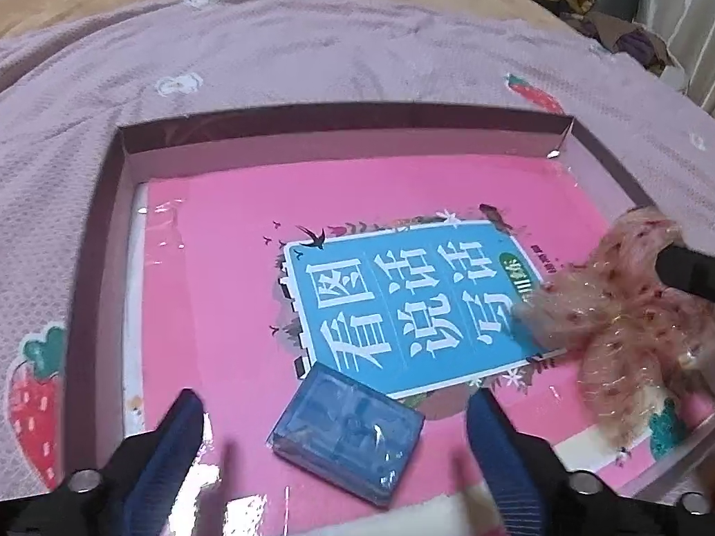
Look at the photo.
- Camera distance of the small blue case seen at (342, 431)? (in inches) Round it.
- The small blue case seen at (342, 431) sits about 5 in away.
